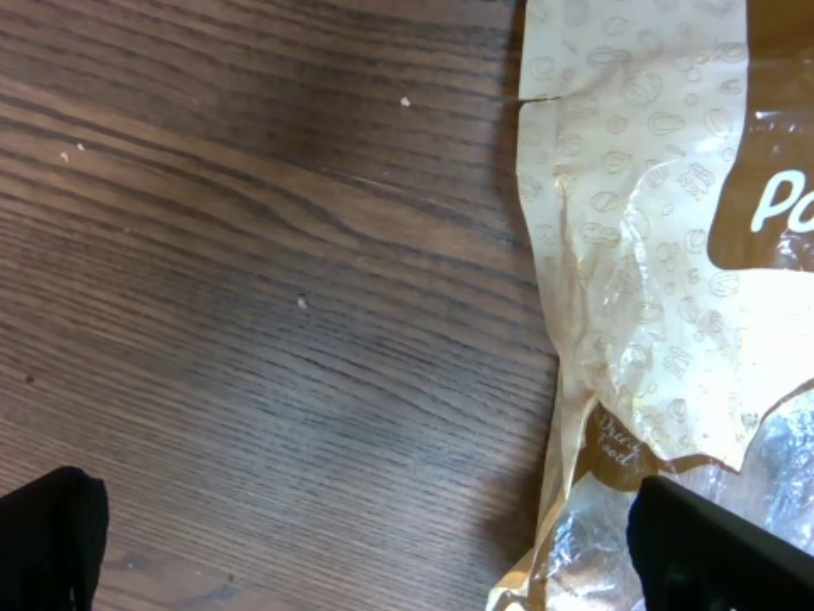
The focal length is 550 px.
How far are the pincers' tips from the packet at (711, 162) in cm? 9.9 centimeters.
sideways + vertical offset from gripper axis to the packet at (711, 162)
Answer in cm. Right by 7.3 centimeters, up by 4.9 centimeters.
